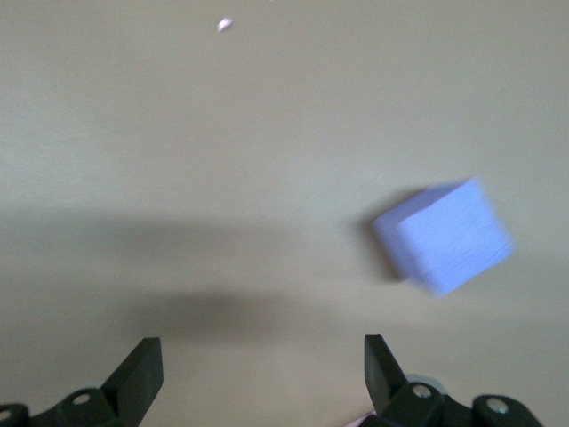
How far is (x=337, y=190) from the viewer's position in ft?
0.92

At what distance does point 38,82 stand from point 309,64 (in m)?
0.21

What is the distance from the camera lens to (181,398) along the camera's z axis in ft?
0.90

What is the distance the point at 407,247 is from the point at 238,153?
14.7cm

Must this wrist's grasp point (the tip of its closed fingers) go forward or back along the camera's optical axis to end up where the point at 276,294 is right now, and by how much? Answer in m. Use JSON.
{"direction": "forward", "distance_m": 0.115}

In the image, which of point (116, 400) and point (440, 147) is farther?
point (440, 147)

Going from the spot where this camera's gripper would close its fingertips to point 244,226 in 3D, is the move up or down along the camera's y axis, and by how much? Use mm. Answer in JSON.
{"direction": "up", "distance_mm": 51}

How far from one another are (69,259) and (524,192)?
37.8 centimetres

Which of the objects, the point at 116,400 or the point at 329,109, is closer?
the point at 116,400

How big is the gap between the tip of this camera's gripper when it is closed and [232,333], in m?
0.12

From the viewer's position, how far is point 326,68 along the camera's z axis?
28.0cm

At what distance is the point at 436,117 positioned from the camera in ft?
0.94

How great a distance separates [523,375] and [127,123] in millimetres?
390

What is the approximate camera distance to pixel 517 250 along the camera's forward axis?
29.0 centimetres

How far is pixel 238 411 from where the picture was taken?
276 mm

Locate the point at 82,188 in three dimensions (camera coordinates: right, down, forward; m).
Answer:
(-0.161, -0.021, 0.270)

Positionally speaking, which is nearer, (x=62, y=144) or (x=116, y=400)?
(x=116, y=400)

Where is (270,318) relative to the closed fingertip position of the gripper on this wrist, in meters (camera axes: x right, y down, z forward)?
(-0.002, 0.024, 0.114)

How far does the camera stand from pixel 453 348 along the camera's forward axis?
287 mm

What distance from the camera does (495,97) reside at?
0.29 metres

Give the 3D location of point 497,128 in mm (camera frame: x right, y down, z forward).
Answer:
(178, -73, 288)

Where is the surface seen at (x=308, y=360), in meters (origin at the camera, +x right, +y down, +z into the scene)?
(0.017, 0.119, 0.280)

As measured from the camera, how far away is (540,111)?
29.0cm

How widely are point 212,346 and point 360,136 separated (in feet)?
0.68

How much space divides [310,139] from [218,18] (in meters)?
0.12
